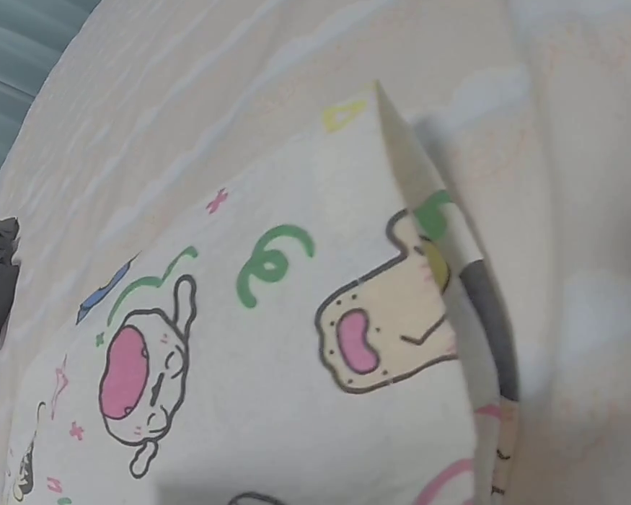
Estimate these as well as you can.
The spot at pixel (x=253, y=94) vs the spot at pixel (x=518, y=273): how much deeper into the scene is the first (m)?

With the spot at pixel (x=518, y=273) set to zero depth, the spot at pixel (x=253, y=94) sits at 0.092 m.

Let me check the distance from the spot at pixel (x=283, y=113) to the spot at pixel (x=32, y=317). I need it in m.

The actual distance between the spot at pixel (x=283, y=113) and the spot at pixel (x=32, y=317) is close to 0.319 m.

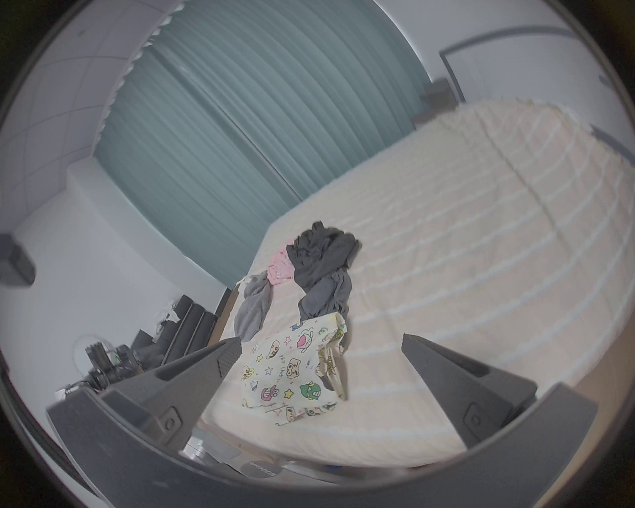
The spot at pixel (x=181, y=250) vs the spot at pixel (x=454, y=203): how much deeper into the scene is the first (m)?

With the spot at pixel (x=454, y=203) set to zero depth, the spot at pixel (x=181, y=250) sits at 1.631 m.

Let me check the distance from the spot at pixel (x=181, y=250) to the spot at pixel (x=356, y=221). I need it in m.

The actual distance between the spot at pixel (x=181, y=250) and the spot at pixel (x=356, y=221) is close to 2.468 m.

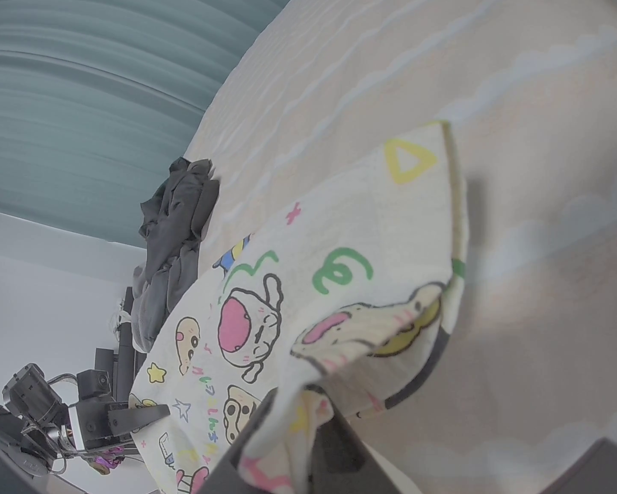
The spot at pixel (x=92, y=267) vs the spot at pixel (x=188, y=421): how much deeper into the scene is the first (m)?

With the spot at pixel (x=188, y=421) set to zero depth, the spot at pixel (x=92, y=267) sits at 1.508 m.

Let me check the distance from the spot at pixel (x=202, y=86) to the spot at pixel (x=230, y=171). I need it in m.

The actual distance between the spot at pixel (x=202, y=86) and the spot at pixel (x=230, y=171) is close to 1.250 m.

